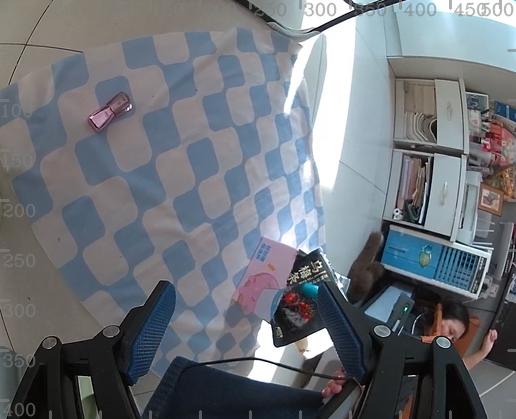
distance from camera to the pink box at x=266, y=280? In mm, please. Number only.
422
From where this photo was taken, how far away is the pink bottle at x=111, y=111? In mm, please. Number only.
221
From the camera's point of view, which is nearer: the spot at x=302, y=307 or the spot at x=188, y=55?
spot at x=188, y=55
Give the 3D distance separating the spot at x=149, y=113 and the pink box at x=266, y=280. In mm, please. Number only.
338
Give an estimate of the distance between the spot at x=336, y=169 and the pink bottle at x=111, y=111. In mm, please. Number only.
590
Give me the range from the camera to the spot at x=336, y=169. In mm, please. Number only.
653
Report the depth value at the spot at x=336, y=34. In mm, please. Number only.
559
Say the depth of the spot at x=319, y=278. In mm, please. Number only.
424
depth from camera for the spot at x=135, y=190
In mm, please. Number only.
272
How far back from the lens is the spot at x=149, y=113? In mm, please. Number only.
263
